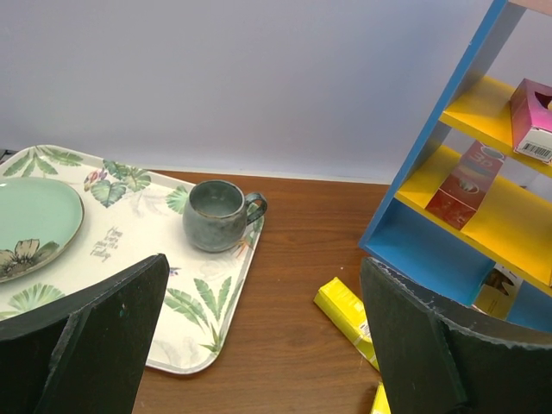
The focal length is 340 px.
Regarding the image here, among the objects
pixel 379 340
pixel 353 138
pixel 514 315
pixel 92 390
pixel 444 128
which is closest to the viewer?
pixel 92 390

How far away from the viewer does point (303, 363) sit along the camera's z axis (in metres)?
0.44

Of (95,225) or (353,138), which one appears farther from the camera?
(353,138)

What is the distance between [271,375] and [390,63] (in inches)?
20.56

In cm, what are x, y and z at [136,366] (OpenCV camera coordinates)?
(-5.0, 5.4, 11.6)

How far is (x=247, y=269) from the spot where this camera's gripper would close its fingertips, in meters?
0.38

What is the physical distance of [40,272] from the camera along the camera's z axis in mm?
448

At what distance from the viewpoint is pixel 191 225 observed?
48.2 cm

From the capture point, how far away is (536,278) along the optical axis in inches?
16.60

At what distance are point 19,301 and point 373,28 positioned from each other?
632 mm

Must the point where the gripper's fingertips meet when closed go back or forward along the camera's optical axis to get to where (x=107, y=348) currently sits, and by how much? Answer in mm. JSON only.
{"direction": "back", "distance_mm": 53}

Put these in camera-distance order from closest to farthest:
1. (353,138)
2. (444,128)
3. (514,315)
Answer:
(444,128) → (514,315) → (353,138)

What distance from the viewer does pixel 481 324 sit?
0.08 metres

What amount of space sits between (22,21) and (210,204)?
0.37 metres

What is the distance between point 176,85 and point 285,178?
0.27 metres

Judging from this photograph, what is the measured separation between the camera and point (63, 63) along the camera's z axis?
1.709ft

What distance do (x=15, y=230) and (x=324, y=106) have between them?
53.0 centimetres

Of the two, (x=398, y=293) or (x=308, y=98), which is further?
(x=308, y=98)

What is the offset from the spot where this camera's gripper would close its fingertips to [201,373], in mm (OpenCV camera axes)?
(-89, 176, 259)

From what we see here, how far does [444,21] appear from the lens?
0.53 metres

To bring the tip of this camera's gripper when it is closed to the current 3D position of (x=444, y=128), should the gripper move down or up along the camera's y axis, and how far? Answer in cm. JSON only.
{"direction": "up", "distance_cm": 14.7}

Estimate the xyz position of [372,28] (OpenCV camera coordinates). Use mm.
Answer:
(143, -286, 525)

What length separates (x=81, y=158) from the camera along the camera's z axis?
1.992 feet

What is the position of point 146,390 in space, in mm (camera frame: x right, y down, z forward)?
(-156, 208, 384)

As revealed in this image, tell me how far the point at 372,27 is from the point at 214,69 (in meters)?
0.26

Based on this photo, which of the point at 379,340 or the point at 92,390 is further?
the point at 379,340

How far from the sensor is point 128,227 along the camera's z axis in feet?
1.73
